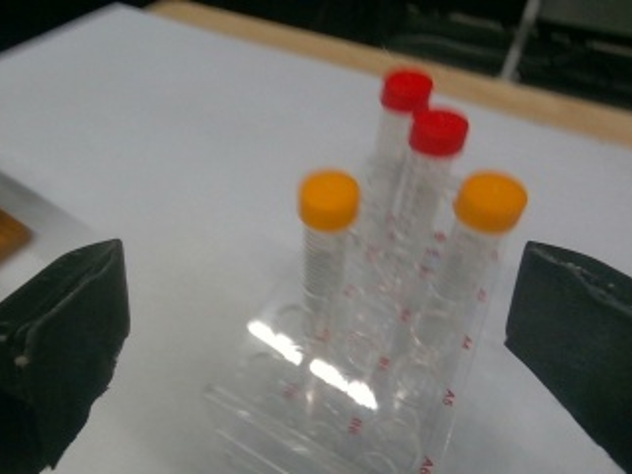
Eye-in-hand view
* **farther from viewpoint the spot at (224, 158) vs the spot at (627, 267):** spot at (224, 158)
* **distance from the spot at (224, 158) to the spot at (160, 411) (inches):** 8.1
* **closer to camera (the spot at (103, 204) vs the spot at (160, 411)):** spot at (160, 411)
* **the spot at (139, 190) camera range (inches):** 12.6
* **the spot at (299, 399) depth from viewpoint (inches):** 5.9
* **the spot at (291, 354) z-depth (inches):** 6.4
